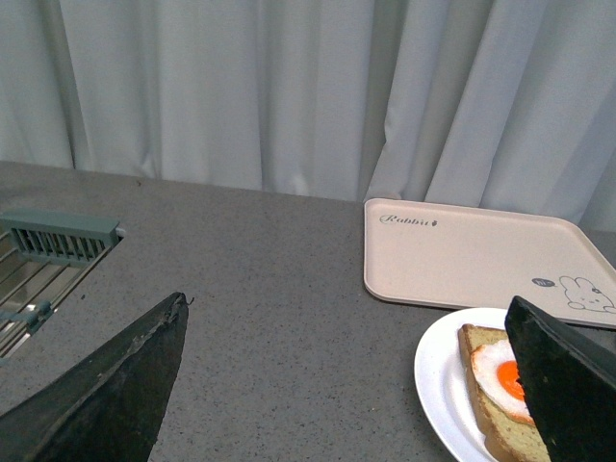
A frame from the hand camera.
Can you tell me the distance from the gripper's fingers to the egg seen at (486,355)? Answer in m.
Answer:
Roughly 0.347 metres
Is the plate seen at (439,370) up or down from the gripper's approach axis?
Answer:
Down
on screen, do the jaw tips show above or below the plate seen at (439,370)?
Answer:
Above
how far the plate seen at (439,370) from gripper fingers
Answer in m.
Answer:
Roughly 0.331 metres
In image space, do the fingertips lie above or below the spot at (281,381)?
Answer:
Above
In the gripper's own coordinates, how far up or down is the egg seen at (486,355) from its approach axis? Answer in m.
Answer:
Down by 0.231 metres
